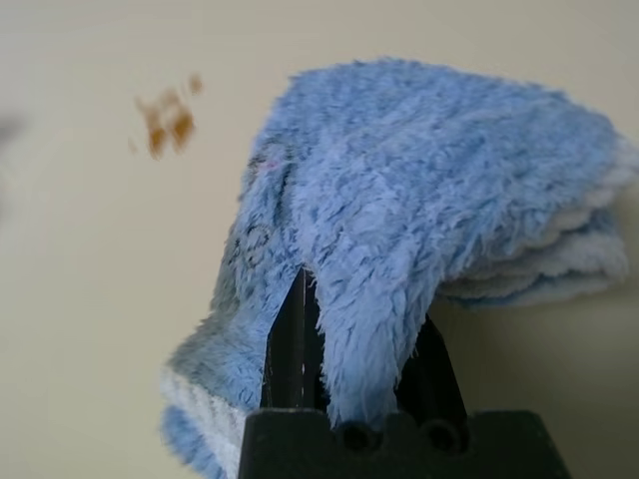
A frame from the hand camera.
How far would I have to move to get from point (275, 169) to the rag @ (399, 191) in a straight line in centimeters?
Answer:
approx. 4.2 centimetres
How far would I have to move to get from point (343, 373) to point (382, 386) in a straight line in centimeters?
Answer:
approx. 0.7 centimetres
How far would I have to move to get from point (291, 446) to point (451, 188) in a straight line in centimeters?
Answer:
approx. 5.8 centimetres
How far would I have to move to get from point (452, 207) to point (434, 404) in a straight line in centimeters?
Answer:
approx. 3.8 centimetres
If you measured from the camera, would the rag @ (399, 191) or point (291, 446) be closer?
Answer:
point (291, 446)
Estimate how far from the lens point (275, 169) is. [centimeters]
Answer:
approx. 11.2 centimetres
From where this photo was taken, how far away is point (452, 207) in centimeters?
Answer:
approx. 8.0 centimetres
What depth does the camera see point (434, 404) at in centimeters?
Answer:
approx. 7.1 centimetres
